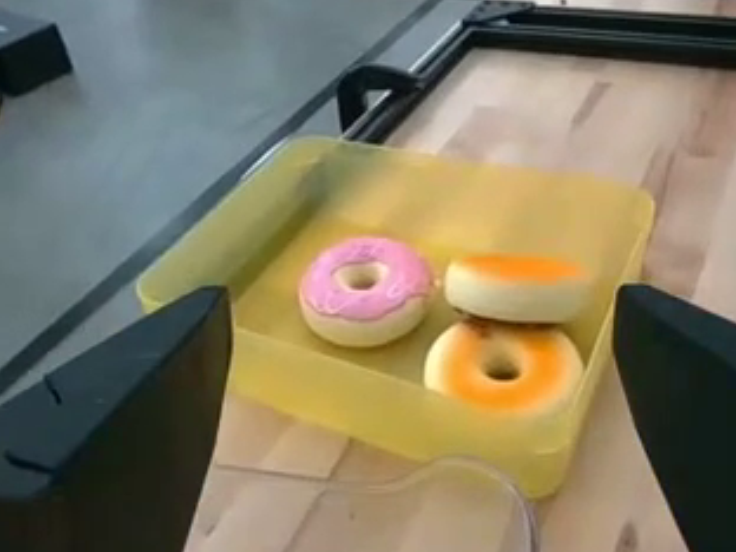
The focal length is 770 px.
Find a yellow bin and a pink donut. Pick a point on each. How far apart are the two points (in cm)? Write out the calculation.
Yellow bin: at (331, 192), depth ≈ 56.7 cm
Pink donut: at (366, 281), depth ≈ 48.8 cm
Gap across the image ≈ 6.1 cm
Depth gap = 56.7 − 48.8 = 7.9 cm
Total distance = √(gap across the image² + depth gap²) = √(6.1² + 7.9²) = 10.0 cm
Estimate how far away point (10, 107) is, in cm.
315.0
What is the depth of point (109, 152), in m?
2.704
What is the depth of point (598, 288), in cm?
47.5
